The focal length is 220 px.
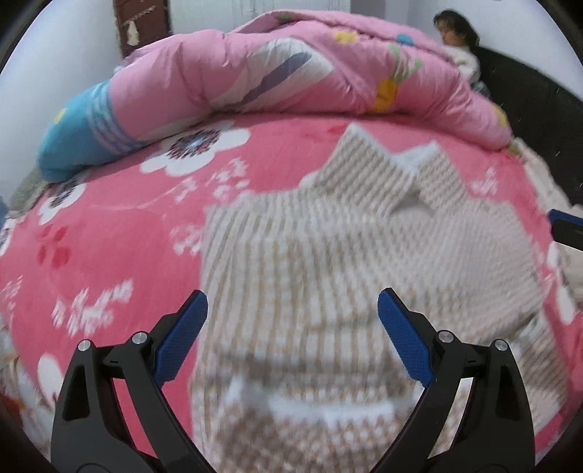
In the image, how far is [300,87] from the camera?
444 millimetres

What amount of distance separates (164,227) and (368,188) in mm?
284

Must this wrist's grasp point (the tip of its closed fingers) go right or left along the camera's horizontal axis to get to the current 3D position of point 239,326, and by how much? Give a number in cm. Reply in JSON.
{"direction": "left", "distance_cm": 4.1}

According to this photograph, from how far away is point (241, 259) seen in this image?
0.197m

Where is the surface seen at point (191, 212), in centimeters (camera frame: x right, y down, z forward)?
(-14.5, -2.9, 29.8)

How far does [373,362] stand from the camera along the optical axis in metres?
0.145

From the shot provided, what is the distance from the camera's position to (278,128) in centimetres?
46.0

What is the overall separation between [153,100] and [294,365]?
1.794 ft

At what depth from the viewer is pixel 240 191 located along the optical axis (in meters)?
0.329

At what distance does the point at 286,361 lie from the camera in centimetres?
14.9

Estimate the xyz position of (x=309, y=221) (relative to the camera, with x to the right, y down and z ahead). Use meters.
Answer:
(0.019, -0.013, 0.247)

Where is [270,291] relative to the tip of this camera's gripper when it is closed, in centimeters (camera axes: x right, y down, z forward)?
(-1.8, 1.3, 4.8)

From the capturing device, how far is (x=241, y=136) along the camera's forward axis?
443 millimetres

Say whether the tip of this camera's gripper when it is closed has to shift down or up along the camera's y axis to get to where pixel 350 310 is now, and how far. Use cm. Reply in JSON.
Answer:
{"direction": "down", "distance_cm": 3.0}

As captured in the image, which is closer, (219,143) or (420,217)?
(420,217)

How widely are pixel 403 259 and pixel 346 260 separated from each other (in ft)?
0.191

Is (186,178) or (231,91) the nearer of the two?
(186,178)

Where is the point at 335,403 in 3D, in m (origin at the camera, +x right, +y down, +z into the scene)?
(0.033, 0.134, 0.137)

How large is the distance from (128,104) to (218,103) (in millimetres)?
231

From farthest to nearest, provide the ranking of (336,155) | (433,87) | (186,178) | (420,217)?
1. (433,87)
2. (186,178)
3. (336,155)
4. (420,217)

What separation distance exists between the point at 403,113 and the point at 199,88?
0.555 m

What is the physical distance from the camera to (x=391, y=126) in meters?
0.492

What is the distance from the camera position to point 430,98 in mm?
444

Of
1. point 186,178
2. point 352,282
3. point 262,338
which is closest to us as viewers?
point 262,338

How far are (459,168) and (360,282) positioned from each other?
0.411m

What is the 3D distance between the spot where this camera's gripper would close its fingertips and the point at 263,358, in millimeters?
66

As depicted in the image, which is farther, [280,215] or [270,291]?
[280,215]
